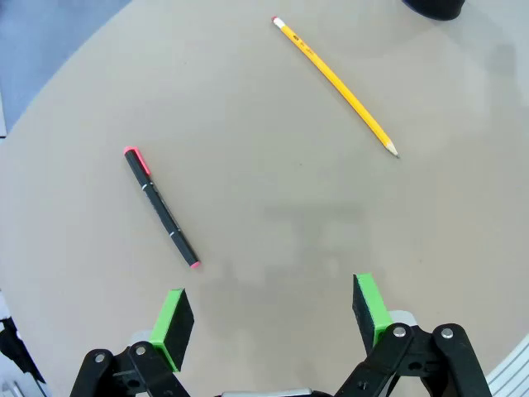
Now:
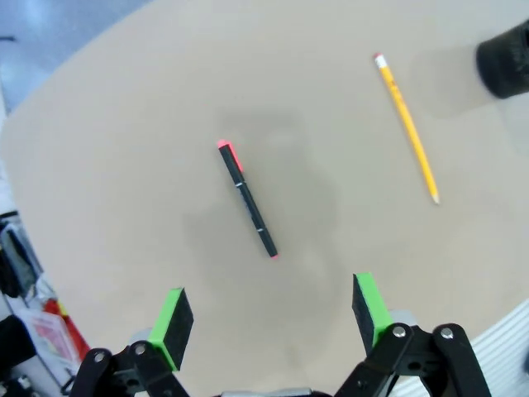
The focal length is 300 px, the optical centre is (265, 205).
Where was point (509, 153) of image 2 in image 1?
[480, 75]
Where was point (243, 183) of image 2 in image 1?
[149, 184]
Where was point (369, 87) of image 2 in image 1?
[270, 52]
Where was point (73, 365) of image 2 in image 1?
out of view
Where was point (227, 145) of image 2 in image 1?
[132, 150]
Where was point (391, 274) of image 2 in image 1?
[359, 266]
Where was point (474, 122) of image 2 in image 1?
[417, 52]
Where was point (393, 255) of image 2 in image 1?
[353, 238]
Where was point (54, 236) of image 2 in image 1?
[13, 276]
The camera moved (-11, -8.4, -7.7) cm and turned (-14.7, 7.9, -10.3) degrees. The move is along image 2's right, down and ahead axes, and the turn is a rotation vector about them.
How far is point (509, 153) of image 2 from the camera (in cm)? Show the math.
Match in image 1: (480, 75)
Lens distortion: too large to triangulate
Depth ≈ 30.2 cm
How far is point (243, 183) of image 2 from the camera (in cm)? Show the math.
Match in image 1: (149, 184)
Lens distortion: too large to triangulate
Depth ≈ 30.9 cm
